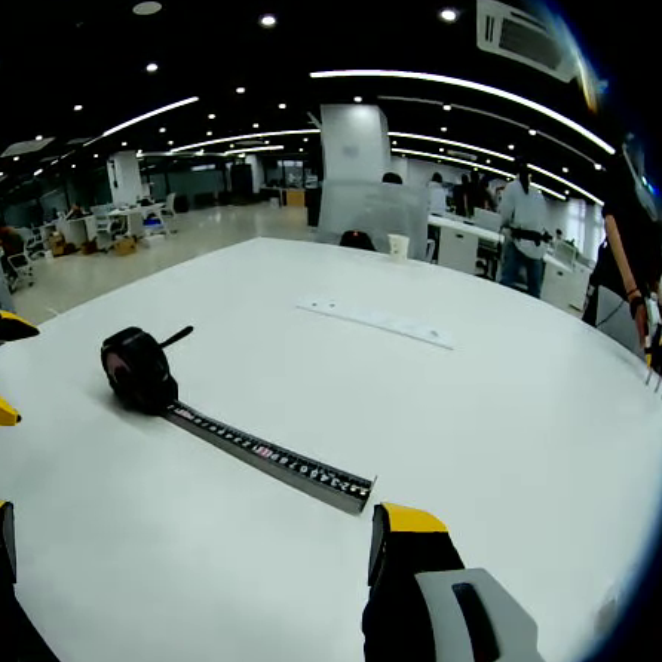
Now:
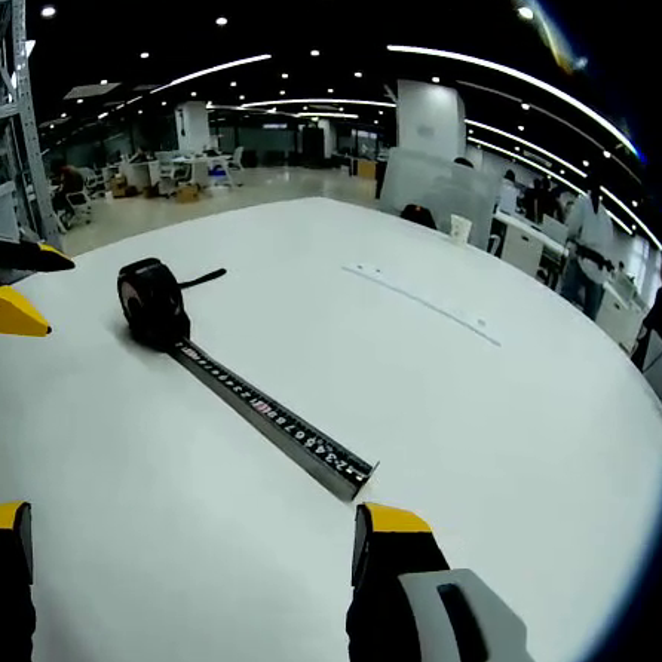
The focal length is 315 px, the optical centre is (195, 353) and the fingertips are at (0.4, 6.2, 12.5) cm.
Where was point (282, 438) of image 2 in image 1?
[288, 475]
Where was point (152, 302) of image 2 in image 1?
[140, 369]
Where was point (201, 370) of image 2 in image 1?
[197, 428]
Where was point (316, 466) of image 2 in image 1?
[323, 492]
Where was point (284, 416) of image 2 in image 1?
[285, 456]
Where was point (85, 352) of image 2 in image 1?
[78, 426]
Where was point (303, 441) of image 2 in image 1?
[308, 474]
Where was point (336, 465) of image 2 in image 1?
[341, 487]
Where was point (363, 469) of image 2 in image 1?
[365, 485]
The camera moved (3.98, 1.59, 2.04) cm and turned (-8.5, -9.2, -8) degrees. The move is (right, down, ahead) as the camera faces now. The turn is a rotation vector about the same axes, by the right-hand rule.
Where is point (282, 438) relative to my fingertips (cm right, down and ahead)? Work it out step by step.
Same point in image 1: (288, 475)
Lens distortion: large, but it has little effect on this depth
Without the rotation = (288, 475) rotated by (8.5, 9.2, 8) degrees = (325, 444)
Disparity in x = 325 - 282 = 43 px
Pixels from centre = 325 - 195 = 130 px
Depth = (focal length * move right - pixels from centre * move ahead) / disparity = (315 * 3.98 - 130 * 2.04) / 43 = (1253.7 - 265.2) / 43 = 988.5 / 43 = 23.0 cm
Right of the camera: about 6.7 cm
Down from the camera: about 6.6 cm
From the fingertips = (right, down, depth) - fingertips = (6.7, 6.6, 23.0) - (0.4, 6.2, 12.5) = (6.3, 0.4, 10.5) cm
Would the fingertips close on that exact spot? no
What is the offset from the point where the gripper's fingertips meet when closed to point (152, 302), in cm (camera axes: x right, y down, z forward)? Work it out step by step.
Same point in image 1: (140, 369)
Lens distortion: small
Without the rotation = (140, 369) rotated by (8.5, 9.2, 8) degrees = (193, 318)
Disparity in x = 193 - 152 = 41 px
Pixels from centre = 193 - 195 = -2 px
Depth = (focal length * move right - pixels from centre * move ahead) / disparity = (315 * 3.98 - (-2) * 2.04) / 41 = (1253.7 - (-4.08)) / 41 = 1257.78 / 41 = 30.7 cm
Right of the camera: about -4.3 cm
Down from the camera: about -5.0 cm
From the fingertips = (right, down, depth) - fingertips = (-4.3, -5.0, 30.7) - (0.4, 6.2, 12.5) = (-4.7, -11.2, 18.2) cm
Would the fingertips close on that exact spot? no
